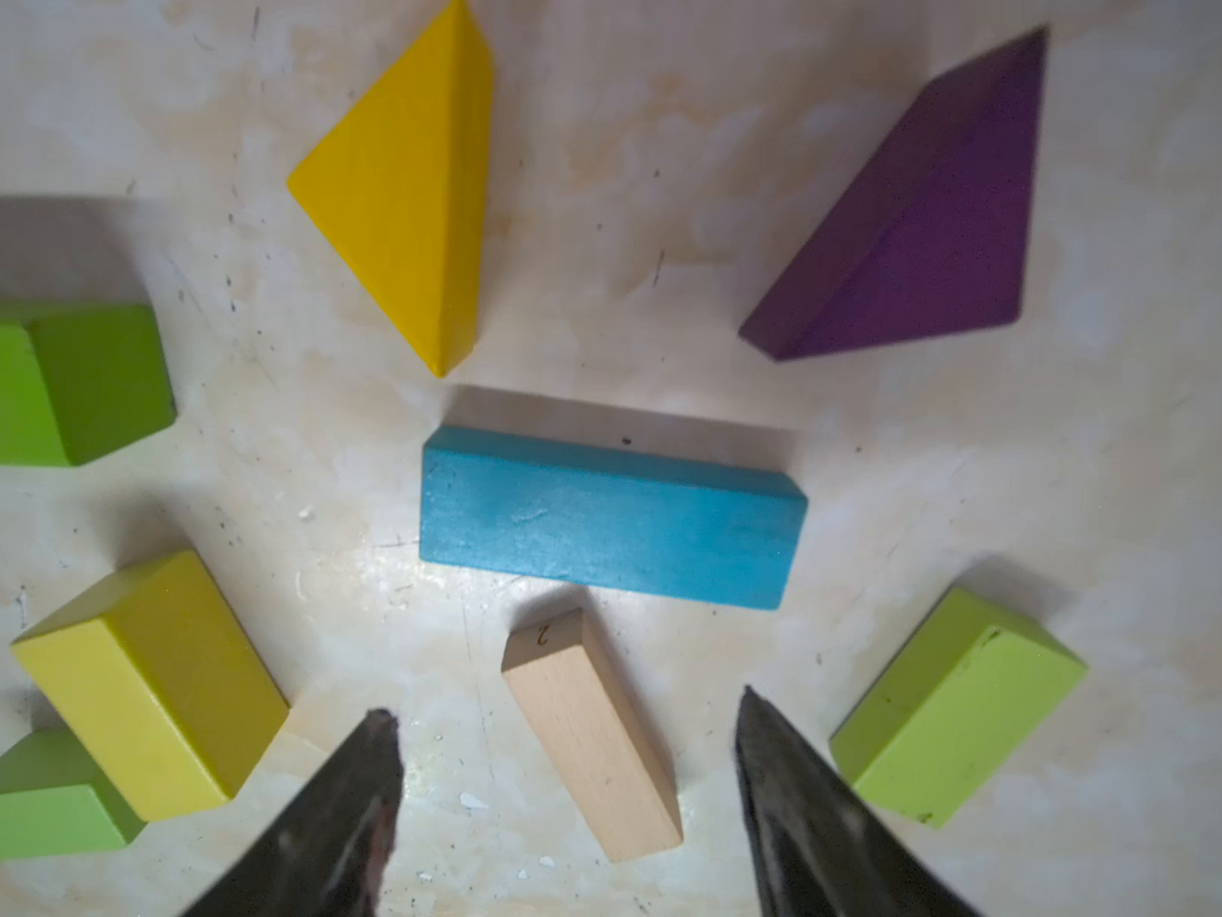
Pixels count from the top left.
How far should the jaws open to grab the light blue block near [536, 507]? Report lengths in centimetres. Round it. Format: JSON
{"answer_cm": 3}

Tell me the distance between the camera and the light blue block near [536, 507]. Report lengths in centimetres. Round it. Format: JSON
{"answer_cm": 12}

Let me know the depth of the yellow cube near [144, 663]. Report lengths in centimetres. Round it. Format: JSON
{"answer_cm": 13}

